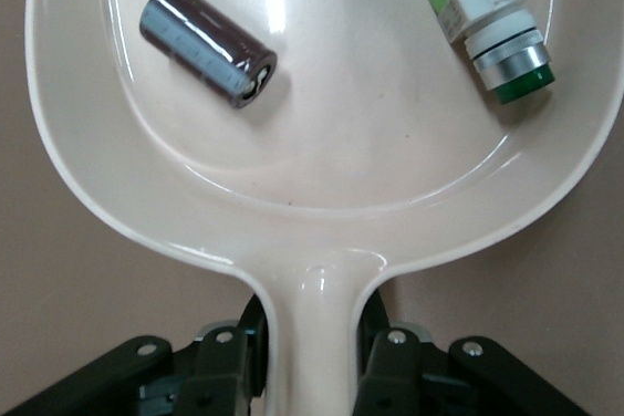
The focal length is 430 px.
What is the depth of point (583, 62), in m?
0.179
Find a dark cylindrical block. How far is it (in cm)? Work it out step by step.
Location: (207, 43)
Opposite edges: (188, 66), (227, 17)
Size in pixels = √((227 − 188)² + (66 − 17)²) = 63 px
Physical size ≈ 2.8 cm
Depth = focal length × physical size / size in pixels = 430 × 2.8 / 63 = 19.1 cm
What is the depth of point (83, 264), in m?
0.236
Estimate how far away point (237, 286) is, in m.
0.226
